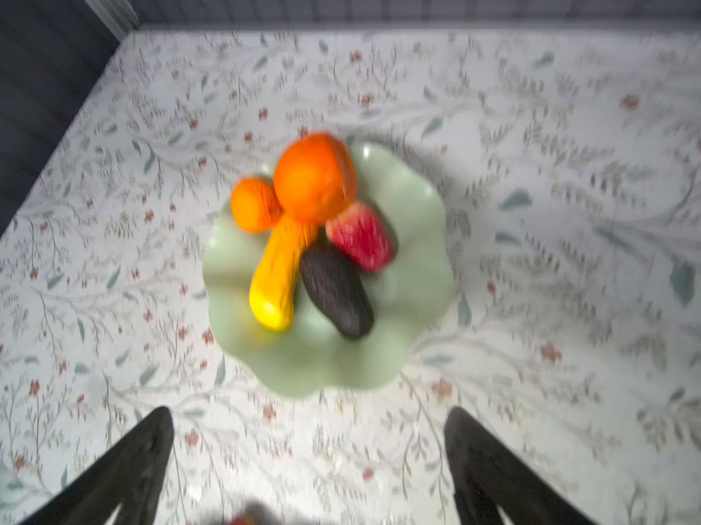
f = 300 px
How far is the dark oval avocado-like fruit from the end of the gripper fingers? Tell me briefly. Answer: Looks like 17.4 centimetres.
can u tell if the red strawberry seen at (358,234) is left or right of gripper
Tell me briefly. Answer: Hmm, right.
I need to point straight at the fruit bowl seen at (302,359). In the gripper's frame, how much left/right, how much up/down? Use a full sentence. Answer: Move the gripper 0.4 centimetres to the left and 11.6 centimetres down.
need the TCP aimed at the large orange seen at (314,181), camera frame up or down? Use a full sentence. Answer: Go up to aim at the large orange seen at (314,181).
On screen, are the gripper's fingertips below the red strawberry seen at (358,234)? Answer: Yes.
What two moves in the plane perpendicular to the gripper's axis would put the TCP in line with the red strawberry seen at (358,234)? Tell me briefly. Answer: You'd move 4.8 centimetres to the right and 2.1 centimetres down.
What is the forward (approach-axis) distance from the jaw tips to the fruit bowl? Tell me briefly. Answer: About 14.1 centimetres along the axis.
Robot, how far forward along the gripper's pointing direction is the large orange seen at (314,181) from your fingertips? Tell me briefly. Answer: Roughly 18.3 centimetres.
